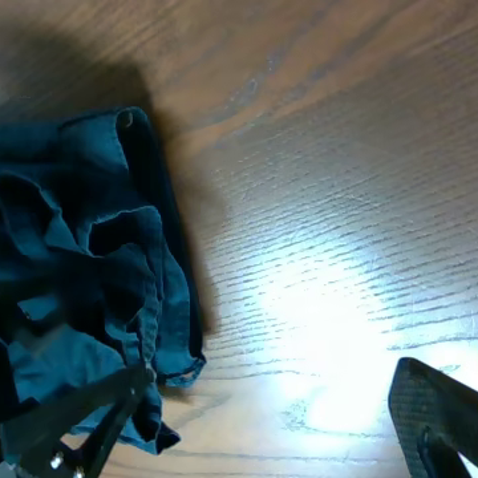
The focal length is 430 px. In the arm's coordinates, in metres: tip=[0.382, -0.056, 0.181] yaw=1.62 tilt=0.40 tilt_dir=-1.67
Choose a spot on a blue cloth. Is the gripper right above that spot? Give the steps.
Blue cloth: at (33, 199)
Where the gripper would land: (301, 188)
Offset right in the picture ≈ -0.160 m
Offset up in the picture ≈ -0.011 m
Picture right, in the arm's axes = (cos(yaw), sin(yaw)) = (cos(1.62), sin(1.62)) = (-0.049, 0.999)
Picture up, in the arm's axes = (-sin(yaw), cos(yaw)) = (-0.999, -0.049)
Move = offset right · picture right + offset up · picture up = -0.160 · (-0.049, 0.999) + (-0.011) · (-0.999, -0.049) = (0.019, -0.159) m
Target = tip + move = (0.382, -0.056) + (0.019, -0.159) = (0.401, -0.215) m
Distance to move = √(0.019² + (-0.159)²) = 0.160 m
Lined up (within 0.02 m)? 0.160 ≥ 0.02, so no
